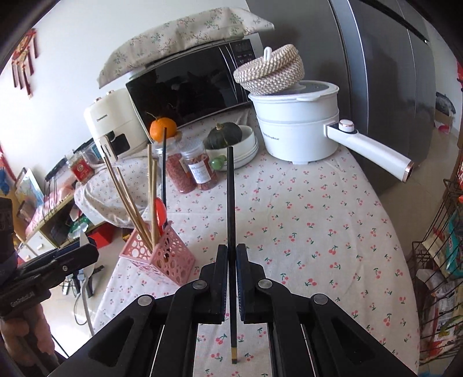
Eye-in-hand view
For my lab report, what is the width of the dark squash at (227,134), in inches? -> 3.9 inches
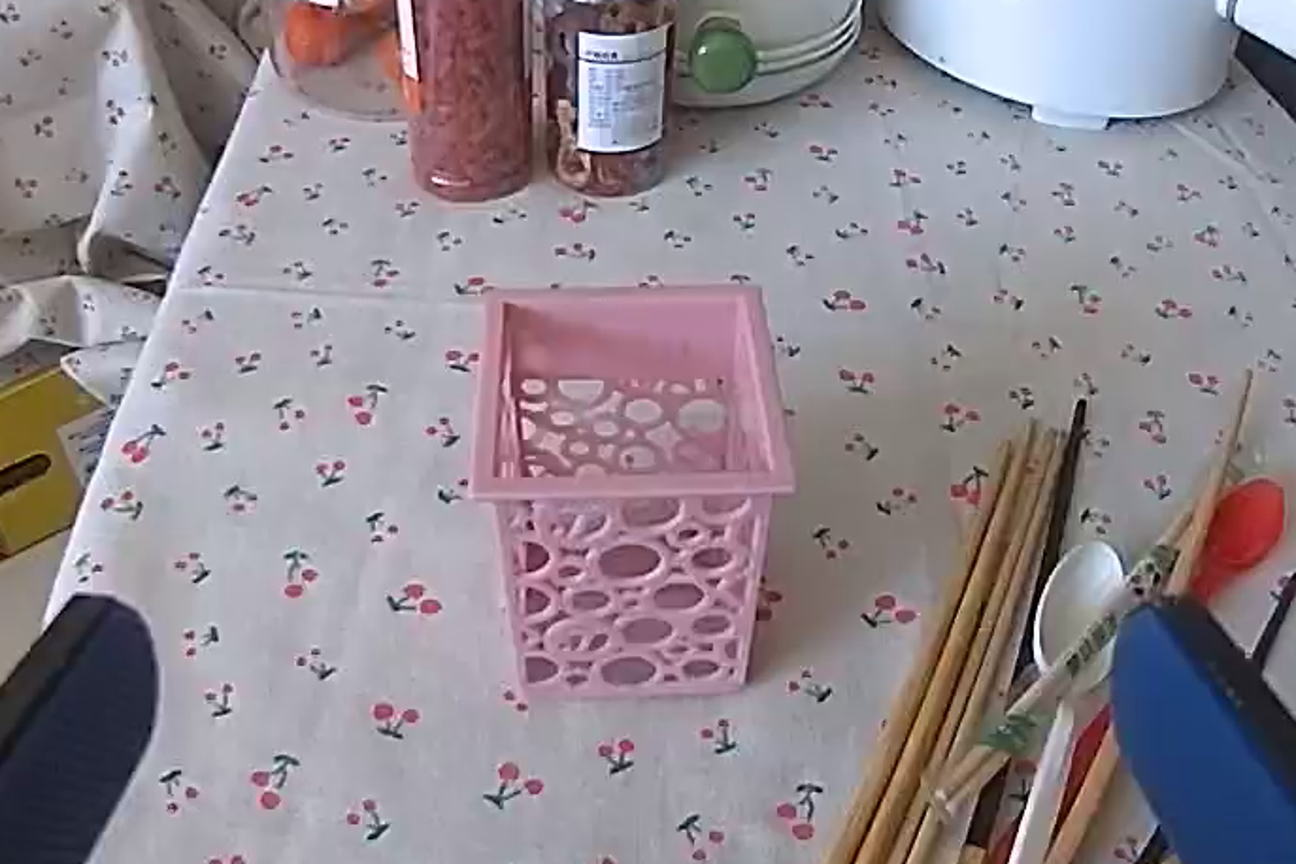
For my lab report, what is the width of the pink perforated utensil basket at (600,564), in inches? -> 2.9 inches
